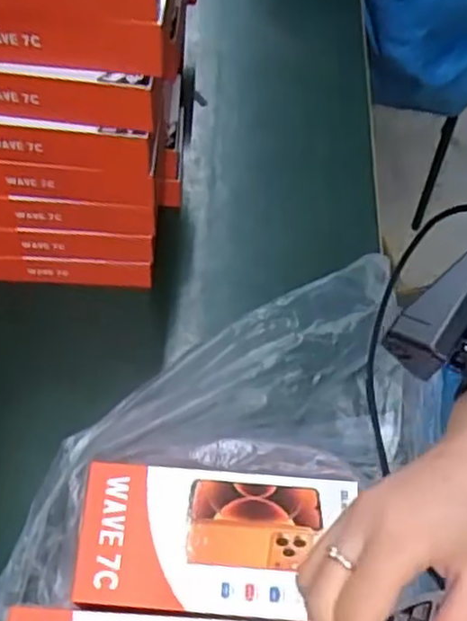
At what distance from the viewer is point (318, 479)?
1.548 feet

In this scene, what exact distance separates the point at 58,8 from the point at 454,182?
1.239m

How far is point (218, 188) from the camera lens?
70.8cm

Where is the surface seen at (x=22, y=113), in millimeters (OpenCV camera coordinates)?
(-140, -130, 458)

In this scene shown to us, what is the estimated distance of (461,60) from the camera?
3.783 ft

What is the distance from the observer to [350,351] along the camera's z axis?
57.7 cm

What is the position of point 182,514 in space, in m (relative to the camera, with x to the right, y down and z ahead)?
(-0.034, 0.135, 0.455)

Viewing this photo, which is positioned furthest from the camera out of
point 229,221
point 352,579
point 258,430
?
point 229,221

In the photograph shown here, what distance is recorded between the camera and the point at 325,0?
0.940 meters

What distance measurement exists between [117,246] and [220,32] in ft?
1.055

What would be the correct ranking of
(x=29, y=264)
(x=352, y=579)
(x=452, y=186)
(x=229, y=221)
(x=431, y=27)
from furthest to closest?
(x=452, y=186) > (x=431, y=27) > (x=229, y=221) > (x=29, y=264) > (x=352, y=579)

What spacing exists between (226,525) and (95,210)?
0.256 metres

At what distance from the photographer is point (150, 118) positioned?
45.3 cm

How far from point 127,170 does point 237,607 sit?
0.994 feet

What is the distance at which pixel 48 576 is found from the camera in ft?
1.606

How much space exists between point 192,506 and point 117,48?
0.292 meters

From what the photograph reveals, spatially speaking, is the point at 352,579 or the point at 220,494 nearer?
the point at 352,579

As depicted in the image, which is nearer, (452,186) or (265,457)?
(265,457)

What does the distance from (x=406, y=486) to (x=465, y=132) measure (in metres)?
1.355

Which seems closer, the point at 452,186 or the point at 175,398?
the point at 175,398

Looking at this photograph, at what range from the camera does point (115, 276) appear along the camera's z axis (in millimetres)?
620

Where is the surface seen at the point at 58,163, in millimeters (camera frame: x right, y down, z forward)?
(-124, -104, 493)

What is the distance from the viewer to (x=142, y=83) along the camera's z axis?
0.443 meters
